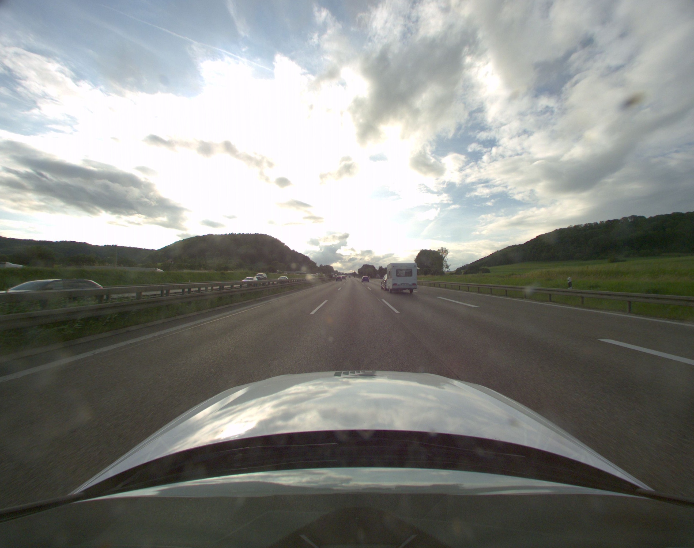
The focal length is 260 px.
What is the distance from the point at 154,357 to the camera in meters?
5.05

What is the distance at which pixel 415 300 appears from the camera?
15.2m

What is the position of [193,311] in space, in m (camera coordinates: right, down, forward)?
(-6.58, 1.60, 10.79)

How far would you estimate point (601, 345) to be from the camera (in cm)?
531

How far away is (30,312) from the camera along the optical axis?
5.60 m

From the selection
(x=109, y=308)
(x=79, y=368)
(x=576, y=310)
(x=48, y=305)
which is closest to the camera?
(x=79, y=368)

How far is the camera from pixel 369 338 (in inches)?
248

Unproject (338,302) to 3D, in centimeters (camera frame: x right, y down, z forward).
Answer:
(-81, 171, 1517)

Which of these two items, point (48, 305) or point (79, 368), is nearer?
point (79, 368)

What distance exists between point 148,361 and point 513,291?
71.8 ft

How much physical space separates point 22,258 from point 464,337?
96264 millimetres

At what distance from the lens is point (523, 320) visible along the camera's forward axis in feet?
27.5

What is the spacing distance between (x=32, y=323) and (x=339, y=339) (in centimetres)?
669

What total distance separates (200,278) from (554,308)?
52.3 meters

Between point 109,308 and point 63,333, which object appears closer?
point 63,333

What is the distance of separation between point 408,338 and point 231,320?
644 centimetres

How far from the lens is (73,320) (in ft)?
21.8

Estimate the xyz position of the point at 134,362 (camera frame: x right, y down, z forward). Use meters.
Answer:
(-3.99, 1.64, 4.77)

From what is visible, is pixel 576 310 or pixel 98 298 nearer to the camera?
pixel 98 298

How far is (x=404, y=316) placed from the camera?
9.40m

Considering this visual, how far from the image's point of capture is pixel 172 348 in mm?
5663

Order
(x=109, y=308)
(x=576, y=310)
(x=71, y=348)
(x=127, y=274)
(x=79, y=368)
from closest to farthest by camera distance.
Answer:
(x=79, y=368) < (x=71, y=348) < (x=109, y=308) < (x=576, y=310) < (x=127, y=274)

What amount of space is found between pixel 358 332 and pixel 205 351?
3.57m
